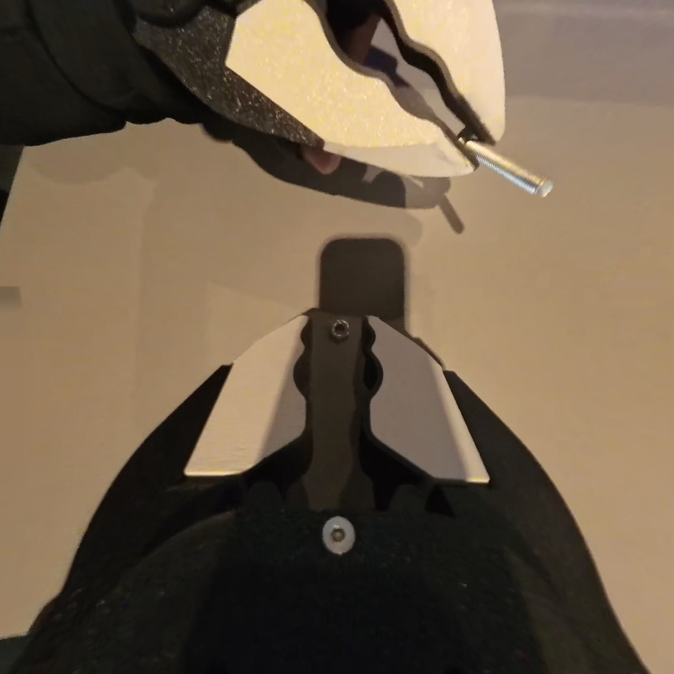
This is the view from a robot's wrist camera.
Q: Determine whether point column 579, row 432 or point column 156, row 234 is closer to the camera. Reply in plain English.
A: Looking at point column 579, row 432 and point column 156, row 234, the camera sits closer to point column 579, row 432.
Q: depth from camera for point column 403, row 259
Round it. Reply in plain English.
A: The distance between the lens and point column 403, row 259 is 6 in.
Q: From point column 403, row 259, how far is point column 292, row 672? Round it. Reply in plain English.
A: The segment joining point column 403, row 259 and point column 292, row 672 has a length of 6 in.
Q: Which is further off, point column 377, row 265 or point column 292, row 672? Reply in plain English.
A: Between point column 377, row 265 and point column 292, row 672, the more distant from the lens is point column 377, row 265.
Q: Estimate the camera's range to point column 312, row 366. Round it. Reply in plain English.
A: In camera coordinates, point column 312, row 366 has a depth of 6 in.
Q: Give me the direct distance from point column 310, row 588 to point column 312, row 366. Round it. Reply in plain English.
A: Measured point to point, point column 310, row 588 and point column 312, row 366 are 5 in apart.
